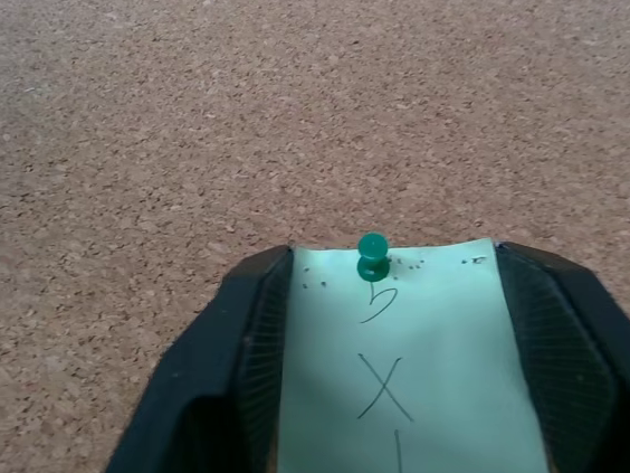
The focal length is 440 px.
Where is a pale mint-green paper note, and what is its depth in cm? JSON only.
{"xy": [451, 421], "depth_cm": 8.7}
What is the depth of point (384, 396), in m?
0.090
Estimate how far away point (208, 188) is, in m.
0.123
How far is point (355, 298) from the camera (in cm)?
10.2
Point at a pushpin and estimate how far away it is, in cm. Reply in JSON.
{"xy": [372, 266], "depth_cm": 10.4}
